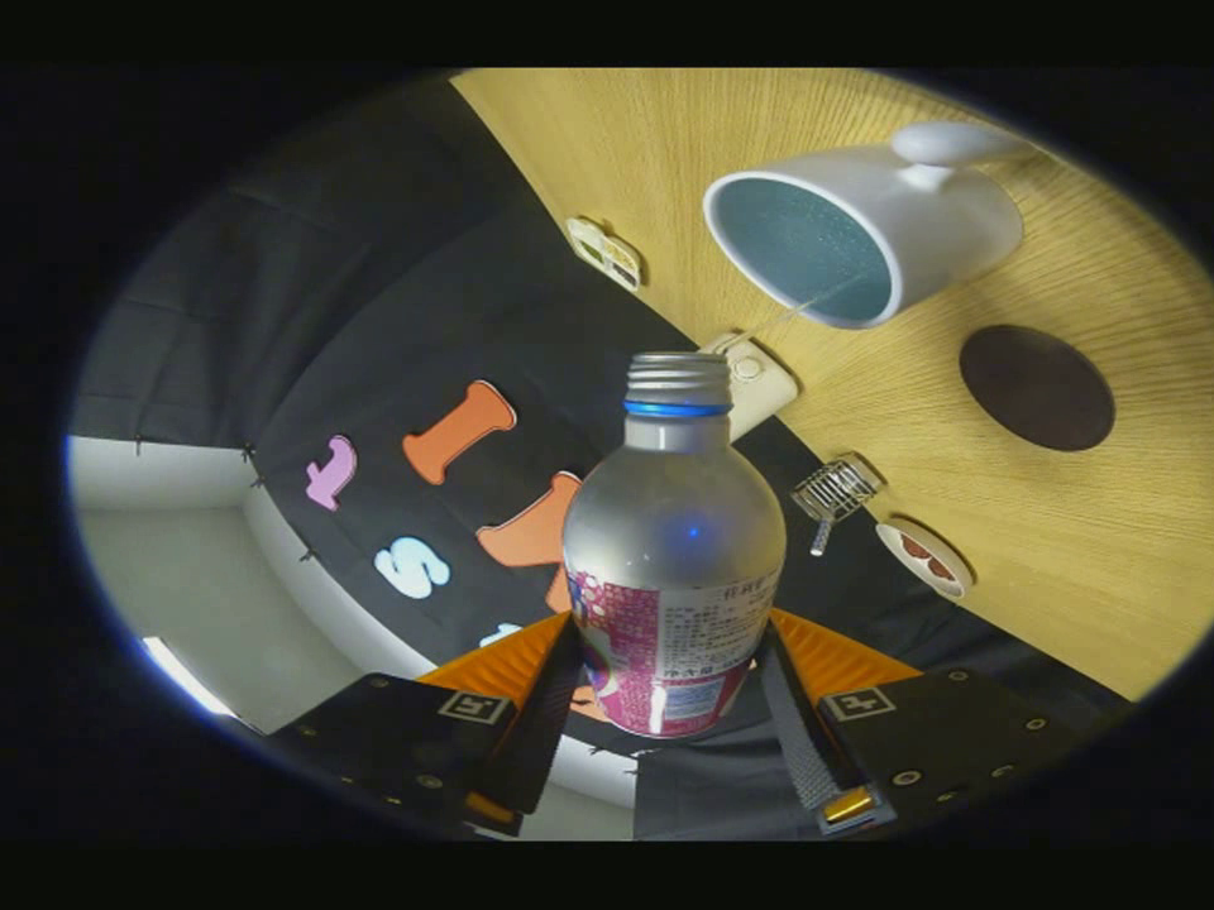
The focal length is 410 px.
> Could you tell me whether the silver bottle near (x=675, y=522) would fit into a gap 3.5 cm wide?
No.
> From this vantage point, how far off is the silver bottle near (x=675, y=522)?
95 mm.
